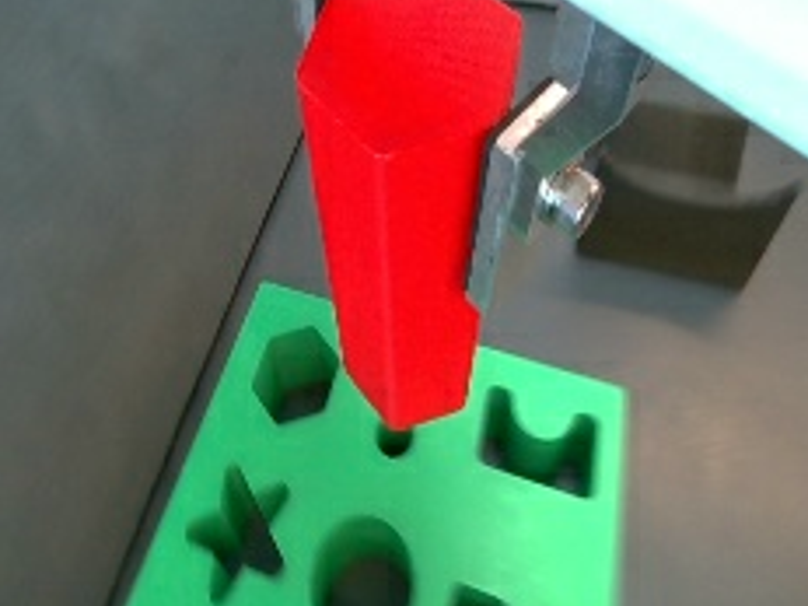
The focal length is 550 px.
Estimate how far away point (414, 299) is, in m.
0.139
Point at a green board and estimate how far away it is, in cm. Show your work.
Position in the image: (320, 576)
Edge pixels: (162, 519), (620, 533)
Size in pixels = √((620 − 162)² + (533 − 519)²) = 458 px
True size ≈ 23.4 cm
Distance = focal length × true size ÷ size in pixels = 550 × 23.4 ÷ 458 = 28.1 cm
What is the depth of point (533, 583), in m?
0.261
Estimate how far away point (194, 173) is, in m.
0.398
